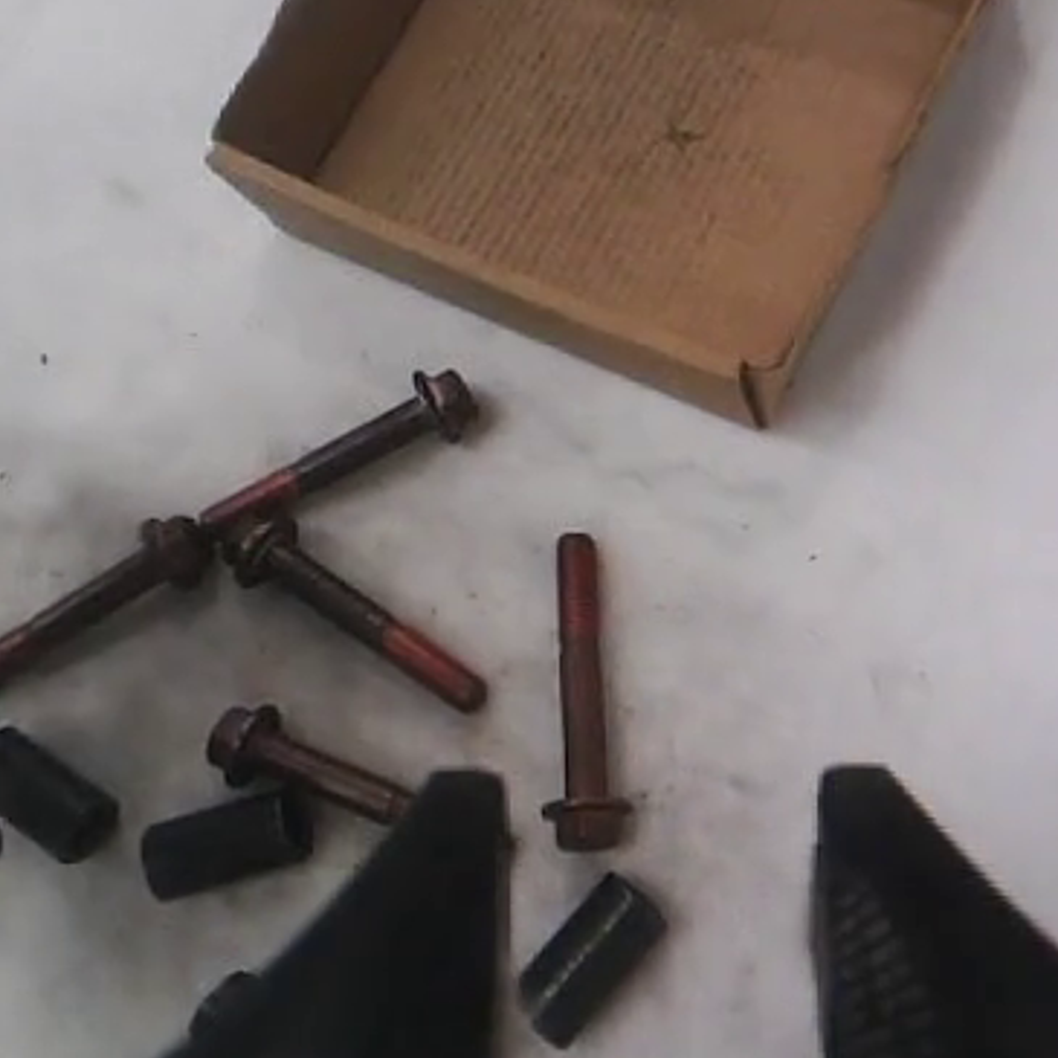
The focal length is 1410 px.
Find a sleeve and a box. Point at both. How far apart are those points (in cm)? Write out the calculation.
Sleeve: pixel (589, 960), depth ≈ 30.5 cm
Box: pixel (491, 279), depth ≈ 33.3 cm
Offset across the image ≈ 15.2 cm
Depth offset = 33.3 - 30.5 = 2.8 cm
Straight-line distance = sqrt(offset across the image^2 + depth offset^2) = sqrt(15.2^2 + 2.8^2) = 15.5 cm
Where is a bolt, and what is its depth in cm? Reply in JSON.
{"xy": [578, 688], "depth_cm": 32.8}
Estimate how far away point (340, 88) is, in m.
0.389
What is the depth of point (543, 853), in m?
0.326
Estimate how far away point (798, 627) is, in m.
0.334
